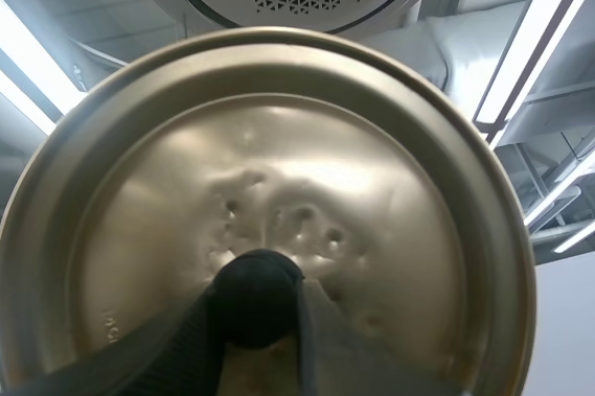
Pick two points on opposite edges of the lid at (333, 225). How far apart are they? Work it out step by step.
Real size ≈ 17.1 cm
Opposite edges: (15, 195), (528, 244)
Size in pixels = √((528 - 15)² + (244 - 195)²) = 515 px
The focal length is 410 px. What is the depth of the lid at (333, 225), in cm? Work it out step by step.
Depth = focal length × real size / size in pixels = 410 × 17.1 / 515 = 13.6 cm
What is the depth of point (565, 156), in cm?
357.7
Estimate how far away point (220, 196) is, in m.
0.142
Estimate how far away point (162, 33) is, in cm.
203.0
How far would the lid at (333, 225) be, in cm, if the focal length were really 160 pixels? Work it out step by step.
Depth = focal length × real size / size in pixels = 160 × 17.1 / 515 = 5.3 cm
